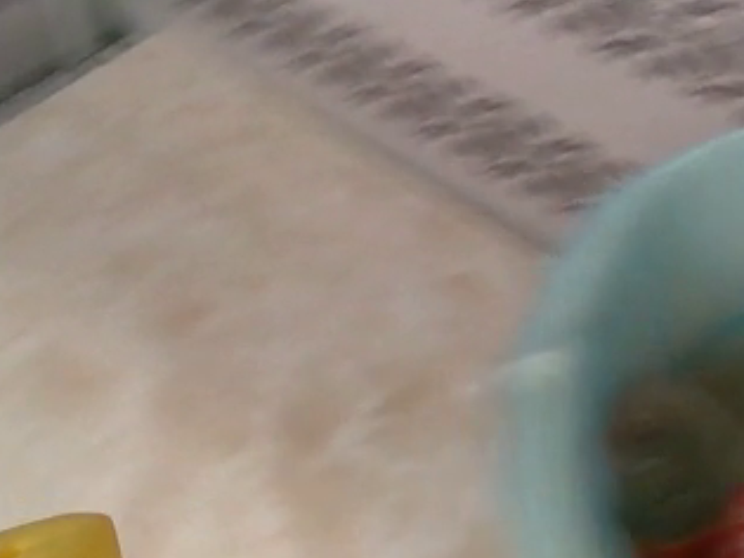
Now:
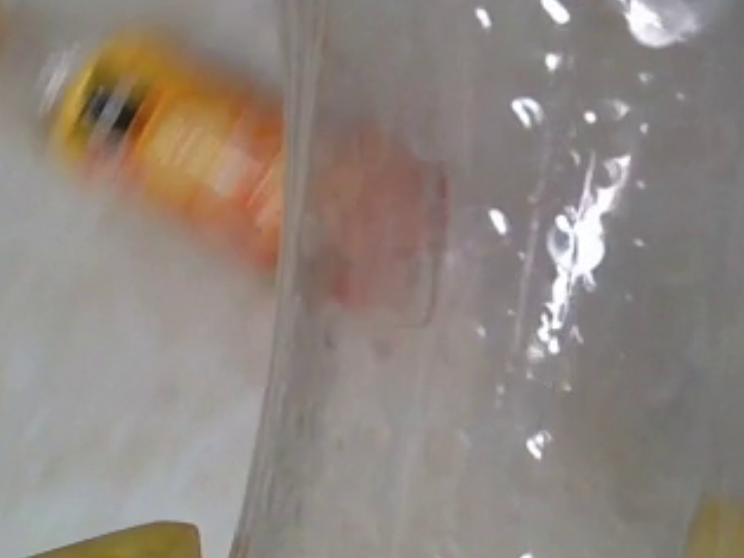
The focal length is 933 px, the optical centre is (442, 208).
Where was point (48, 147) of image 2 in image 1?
out of view
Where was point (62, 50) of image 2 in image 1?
out of view
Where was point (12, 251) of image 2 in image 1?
out of view
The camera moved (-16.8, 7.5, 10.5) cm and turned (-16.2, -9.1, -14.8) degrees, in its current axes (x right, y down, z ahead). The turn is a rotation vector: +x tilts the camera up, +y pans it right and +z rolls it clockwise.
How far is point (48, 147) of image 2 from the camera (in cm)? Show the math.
In image 1: out of view, so can't triangulate
Depth: about 38.4 cm
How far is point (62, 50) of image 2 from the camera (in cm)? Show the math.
In image 1: out of view, so can't triangulate
Depth: about 40.6 cm
